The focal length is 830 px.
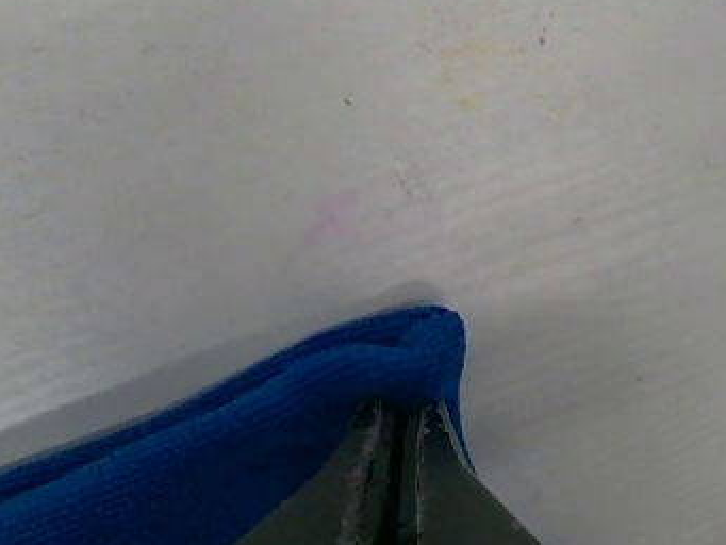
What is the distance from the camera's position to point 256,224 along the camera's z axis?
0.144 meters

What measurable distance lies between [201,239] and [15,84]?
0.120 ft

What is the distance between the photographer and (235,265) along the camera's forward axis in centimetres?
14.6

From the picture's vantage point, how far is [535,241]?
0.151 m

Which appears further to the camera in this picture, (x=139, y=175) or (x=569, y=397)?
(x=569, y=397)

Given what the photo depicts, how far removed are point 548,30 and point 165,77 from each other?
0.212ft

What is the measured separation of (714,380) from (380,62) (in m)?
0.093

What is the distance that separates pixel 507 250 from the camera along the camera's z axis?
0.151 m

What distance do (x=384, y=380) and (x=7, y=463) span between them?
0.067 meters

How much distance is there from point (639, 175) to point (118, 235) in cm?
9.3

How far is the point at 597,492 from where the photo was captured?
16.8cm

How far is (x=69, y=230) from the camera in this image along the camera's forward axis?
14.1 centimetres

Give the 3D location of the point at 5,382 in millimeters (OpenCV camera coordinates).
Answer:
(-60, 18, 147)

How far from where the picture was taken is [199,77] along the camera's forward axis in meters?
0.137

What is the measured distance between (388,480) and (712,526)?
10.6 cm

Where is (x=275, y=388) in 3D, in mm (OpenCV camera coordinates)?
(-15, 20, 148)

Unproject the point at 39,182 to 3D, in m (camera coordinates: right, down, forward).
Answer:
(-0.051, -0.015, 0.139)

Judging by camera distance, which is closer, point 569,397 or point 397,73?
point 397,73

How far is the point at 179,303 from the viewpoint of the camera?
147 mm

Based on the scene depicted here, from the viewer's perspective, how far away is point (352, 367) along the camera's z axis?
0.144 m
